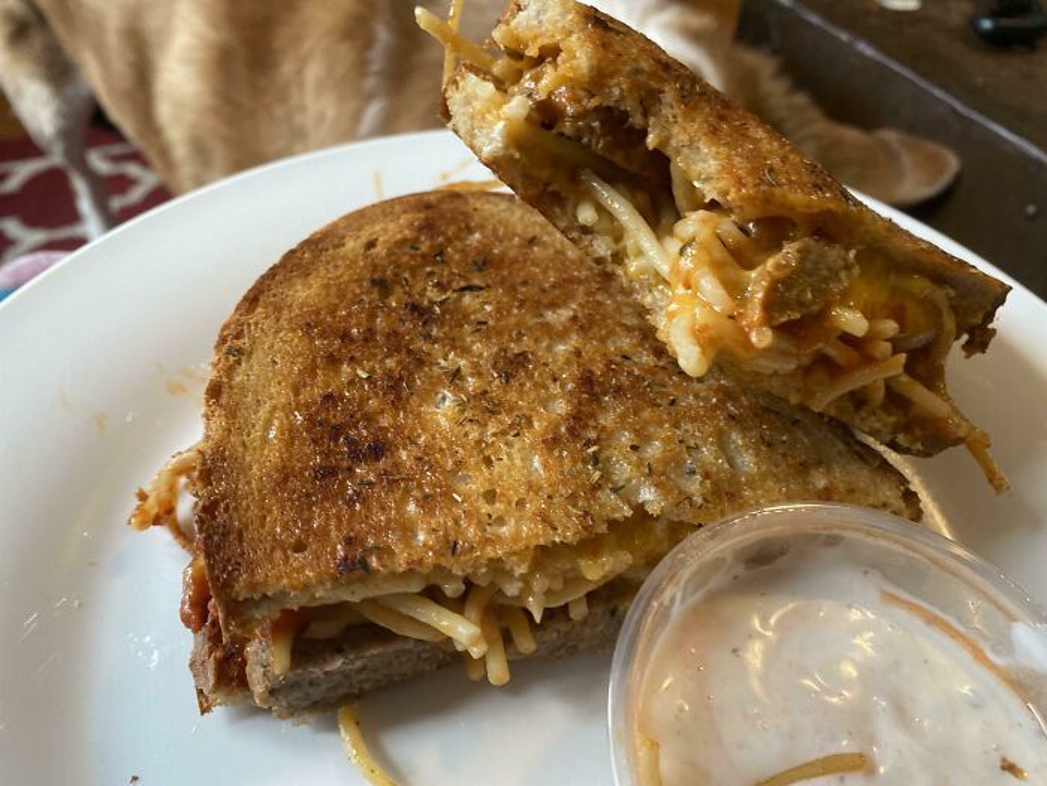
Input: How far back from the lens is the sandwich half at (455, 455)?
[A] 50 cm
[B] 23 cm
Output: B
